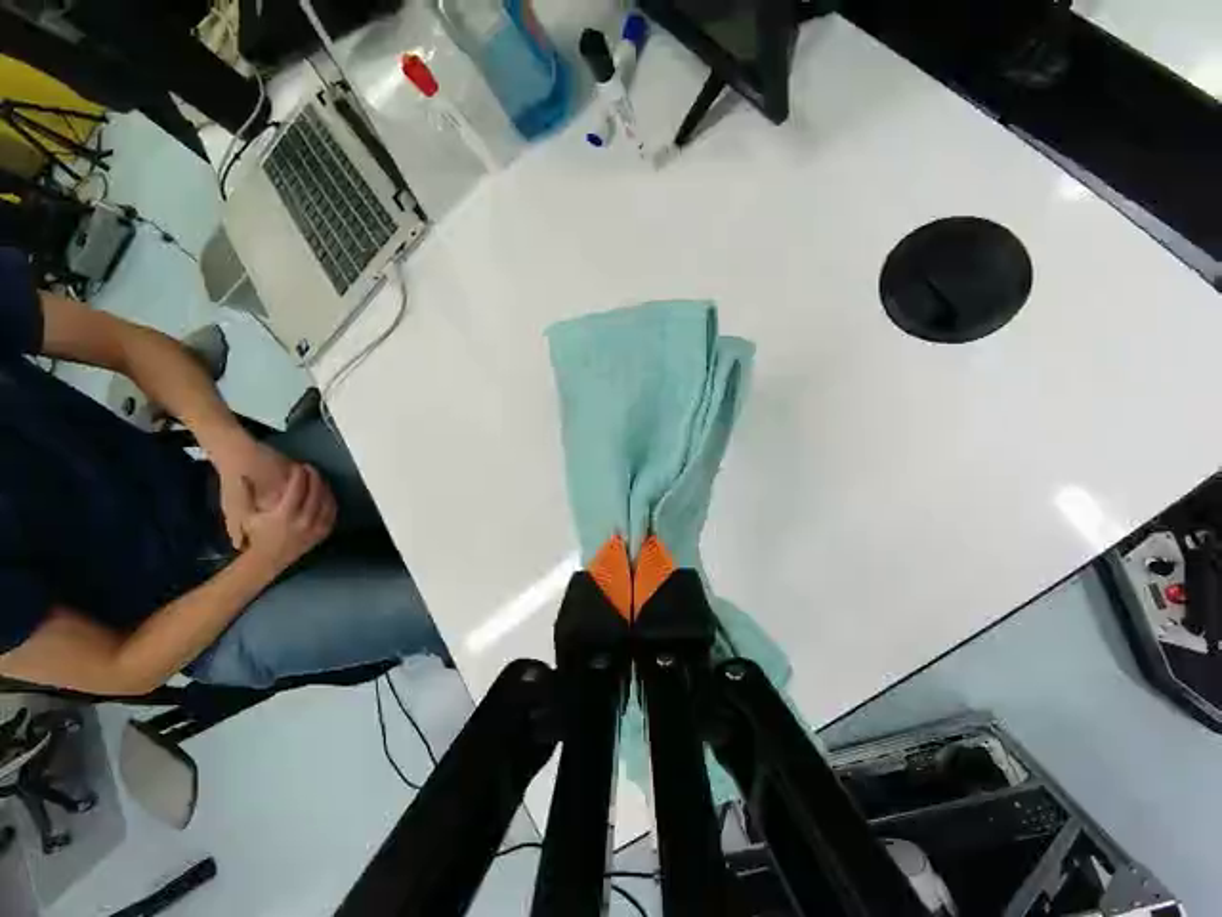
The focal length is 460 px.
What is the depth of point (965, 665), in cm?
92.6
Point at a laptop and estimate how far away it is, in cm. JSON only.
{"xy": [331, 209], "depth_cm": 52.9}
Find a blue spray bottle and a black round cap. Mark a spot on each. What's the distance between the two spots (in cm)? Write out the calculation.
Blue spray bottle: at (514, 67), depth ≈ 38.4 cm
Black round cap: at (955, 277), depth ≈ 31.1 cm
Offset in the image plane ≈ 38.4 cm
Depth offset = 38.4 − 31.1 = 7.3 cm
Straight-line distance = √(offset in the image plane² + depth offset²) = √(38.4² + 7.3²) = 39.1 cm
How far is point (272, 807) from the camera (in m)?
1.561
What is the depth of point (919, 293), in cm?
31.8
